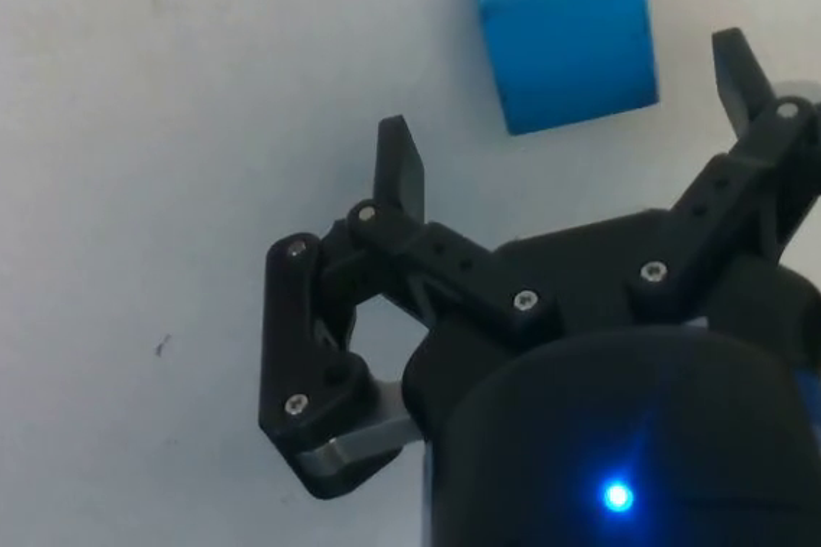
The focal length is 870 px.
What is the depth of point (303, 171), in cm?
35.2
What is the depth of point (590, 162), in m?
0.35
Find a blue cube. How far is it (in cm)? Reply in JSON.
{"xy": [566, 19], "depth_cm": 26.1}
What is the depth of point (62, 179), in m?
0.35
